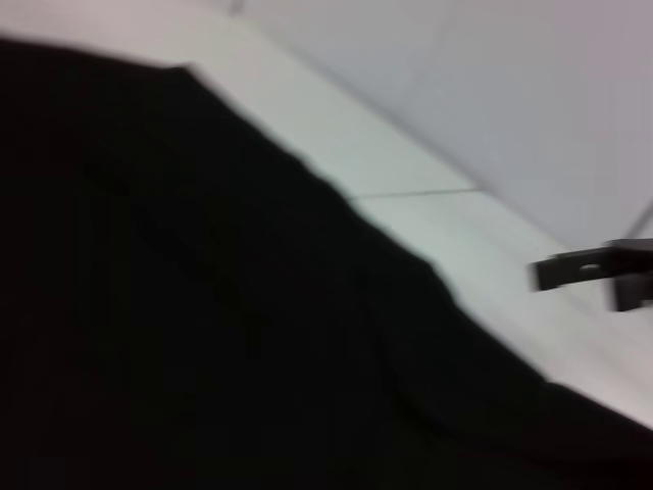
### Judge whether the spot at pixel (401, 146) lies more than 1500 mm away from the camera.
no

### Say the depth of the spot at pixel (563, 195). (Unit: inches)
The spot at pixel (563, 195) sits about 34.0 in away.

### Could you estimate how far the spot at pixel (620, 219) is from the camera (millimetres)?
I'd estimate 826 mm.

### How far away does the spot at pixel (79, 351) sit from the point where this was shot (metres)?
0.315 m, roughly.

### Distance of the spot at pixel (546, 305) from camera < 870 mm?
yes

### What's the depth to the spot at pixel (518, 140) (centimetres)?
88.8 cm or so.

